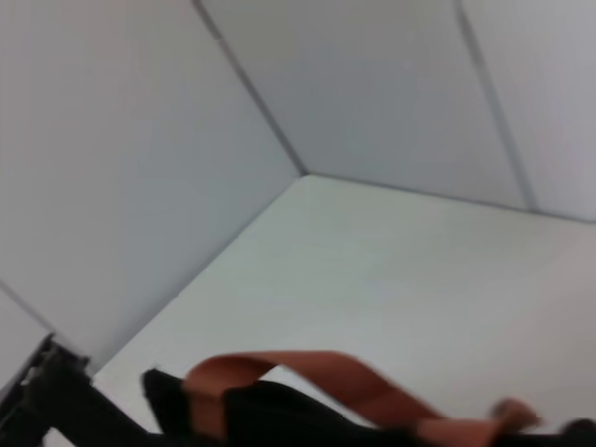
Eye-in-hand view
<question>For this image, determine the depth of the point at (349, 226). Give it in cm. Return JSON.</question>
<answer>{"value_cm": 68.8}</answer>
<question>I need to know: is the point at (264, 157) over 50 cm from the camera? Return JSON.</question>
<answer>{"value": true}</answer>
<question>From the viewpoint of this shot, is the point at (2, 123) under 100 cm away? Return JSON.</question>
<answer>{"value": true}</answer>
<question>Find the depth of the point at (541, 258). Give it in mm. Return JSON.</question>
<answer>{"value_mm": 494}</answer>
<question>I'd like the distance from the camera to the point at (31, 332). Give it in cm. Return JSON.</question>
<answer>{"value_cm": 70.6}</answer>
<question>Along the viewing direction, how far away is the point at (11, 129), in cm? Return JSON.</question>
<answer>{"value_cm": 65.8}</answer>
